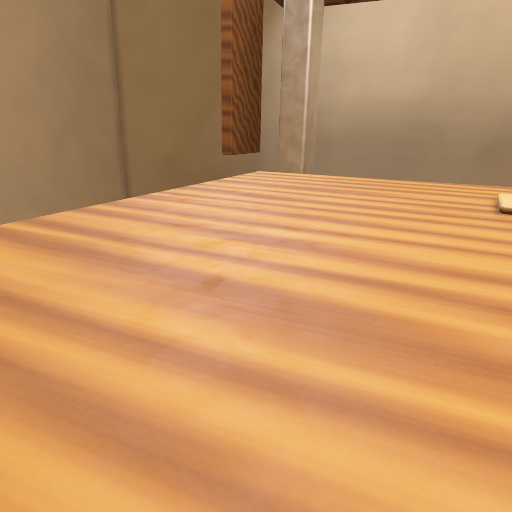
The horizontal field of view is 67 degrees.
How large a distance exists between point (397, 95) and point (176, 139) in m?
1.151

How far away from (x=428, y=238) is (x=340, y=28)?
1.677 metres

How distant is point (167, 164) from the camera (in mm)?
2211

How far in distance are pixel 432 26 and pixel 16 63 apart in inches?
68.25

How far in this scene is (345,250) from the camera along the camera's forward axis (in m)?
0.281

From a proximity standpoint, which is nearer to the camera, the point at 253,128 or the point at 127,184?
the point at 253,128

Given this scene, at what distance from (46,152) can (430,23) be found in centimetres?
177.3

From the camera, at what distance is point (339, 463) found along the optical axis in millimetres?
100

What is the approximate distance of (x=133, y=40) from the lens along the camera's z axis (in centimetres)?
208.4

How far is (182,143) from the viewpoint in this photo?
7.006ft

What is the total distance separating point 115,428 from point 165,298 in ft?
0.293

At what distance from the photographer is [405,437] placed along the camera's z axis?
10.9cm

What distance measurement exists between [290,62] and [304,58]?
0.042 metres

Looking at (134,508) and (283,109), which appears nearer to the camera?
(134,508)

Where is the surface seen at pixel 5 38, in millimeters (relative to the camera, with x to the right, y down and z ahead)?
(-1039, -902, 1612)

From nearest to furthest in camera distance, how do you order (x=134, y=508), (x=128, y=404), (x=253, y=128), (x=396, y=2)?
(x=134, y=508), (x=128, y=404), (x=253, y=128), (x=396, y=2)

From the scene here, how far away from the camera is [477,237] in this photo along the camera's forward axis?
0.324m

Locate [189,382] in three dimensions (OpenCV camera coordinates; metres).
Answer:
(-0.022, 0.042, 0.130)

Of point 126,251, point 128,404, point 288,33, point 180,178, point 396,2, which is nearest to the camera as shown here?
point 128,404

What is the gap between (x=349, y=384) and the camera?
13.1 centimetres

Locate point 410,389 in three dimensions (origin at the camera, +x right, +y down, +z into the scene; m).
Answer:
(0.051, 0.044, 0.129)

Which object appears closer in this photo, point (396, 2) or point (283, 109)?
point (283, 109)

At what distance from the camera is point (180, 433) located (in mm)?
108
